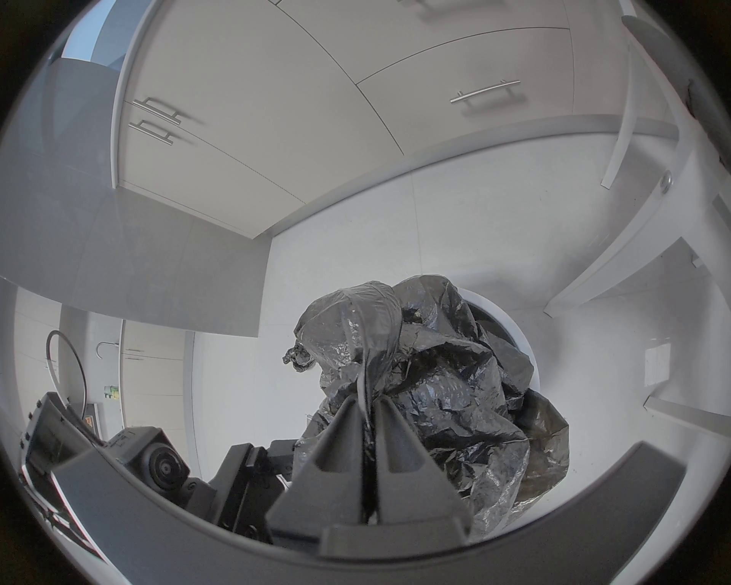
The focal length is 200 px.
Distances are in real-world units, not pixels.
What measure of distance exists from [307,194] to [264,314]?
0.560 m

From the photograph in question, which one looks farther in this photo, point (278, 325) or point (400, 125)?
point (278, 325)

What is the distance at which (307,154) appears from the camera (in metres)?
0.429

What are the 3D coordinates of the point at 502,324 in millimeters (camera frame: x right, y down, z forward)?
(128, 28, 162)

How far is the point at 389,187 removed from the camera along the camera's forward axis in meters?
0.593

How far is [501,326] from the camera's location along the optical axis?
0.162 m

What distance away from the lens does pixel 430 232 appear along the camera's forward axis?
0.485m

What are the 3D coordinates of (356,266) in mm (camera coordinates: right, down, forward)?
(-27, -83, 607)

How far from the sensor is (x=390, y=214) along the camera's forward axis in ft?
1.875

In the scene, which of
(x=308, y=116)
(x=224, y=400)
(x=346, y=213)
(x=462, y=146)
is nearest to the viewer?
(x=308, y=116)

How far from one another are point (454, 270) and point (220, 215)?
2.764ft

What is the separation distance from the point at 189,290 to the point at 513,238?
3.362 feet

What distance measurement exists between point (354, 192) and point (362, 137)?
0.272m

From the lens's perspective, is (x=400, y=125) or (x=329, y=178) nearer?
(x=400, y=125)

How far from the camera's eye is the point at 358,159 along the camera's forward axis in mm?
450

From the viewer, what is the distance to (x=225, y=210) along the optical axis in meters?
0.617

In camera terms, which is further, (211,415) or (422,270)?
(211,415)

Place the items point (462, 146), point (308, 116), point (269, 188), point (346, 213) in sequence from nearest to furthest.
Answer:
1. point (308, 116)
2. point (462, 146)
3. point (269, 188)
4. point (346, 213)

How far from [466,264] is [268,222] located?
2.378 feet

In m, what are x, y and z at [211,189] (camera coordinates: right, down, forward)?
(-0.505, -0.343, 0.502)

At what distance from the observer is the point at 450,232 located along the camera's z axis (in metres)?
0.453

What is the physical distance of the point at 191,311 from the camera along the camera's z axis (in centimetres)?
60.1

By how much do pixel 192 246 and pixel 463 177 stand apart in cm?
96.2
